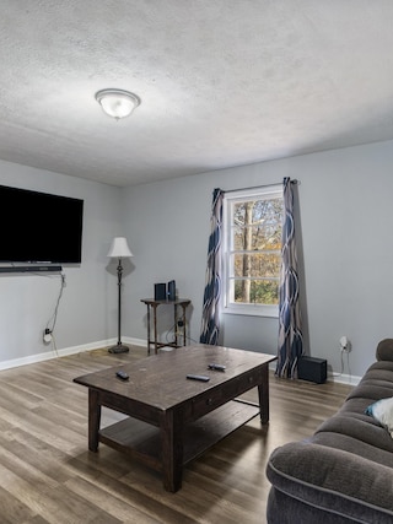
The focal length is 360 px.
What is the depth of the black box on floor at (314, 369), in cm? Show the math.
Edges: (297, 369), (327, 369)
Real size ~ 30.6 cm
Size in the image = 327 - 297 = 30 px
Depth = focal length * real size / size in the image = 360 * 30.6 / 30 = 367.2 cm
